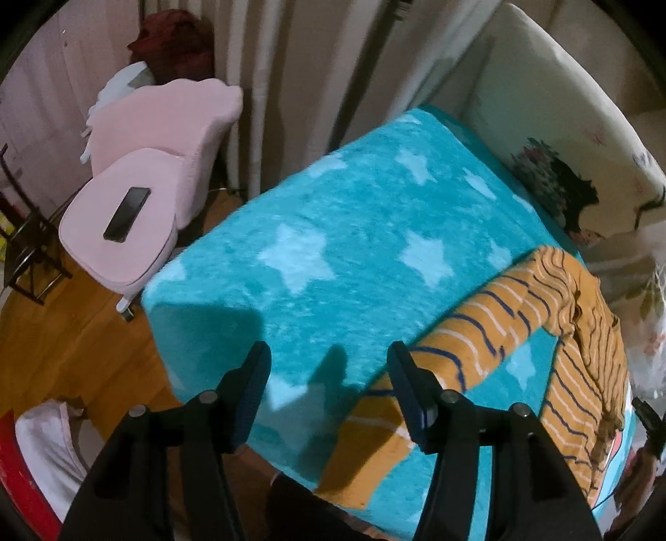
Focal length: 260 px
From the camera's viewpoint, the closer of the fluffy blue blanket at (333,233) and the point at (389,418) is the point at (389,418).
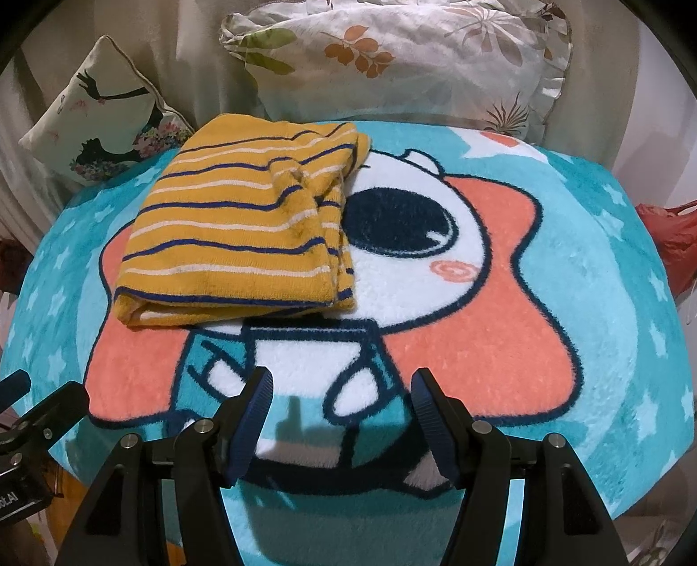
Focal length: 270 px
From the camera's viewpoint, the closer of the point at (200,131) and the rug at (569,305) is the rug at (569,305).
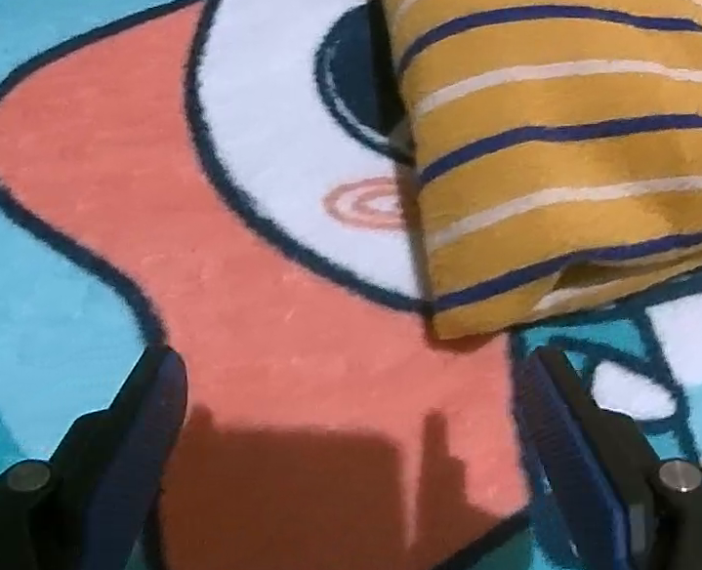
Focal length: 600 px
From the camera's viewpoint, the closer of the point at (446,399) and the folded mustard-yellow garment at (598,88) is the folded mustard-yellow garment at (598,88).
